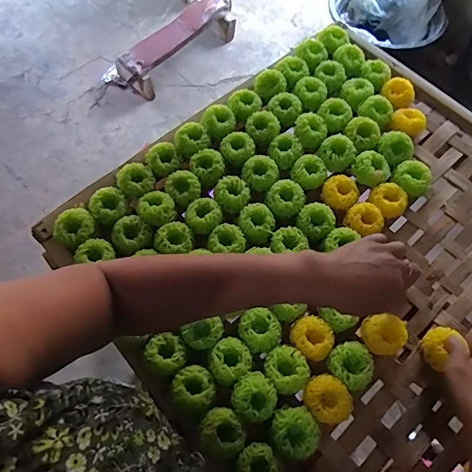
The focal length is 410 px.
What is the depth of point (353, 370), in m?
0.46
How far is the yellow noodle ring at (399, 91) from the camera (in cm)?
62.8
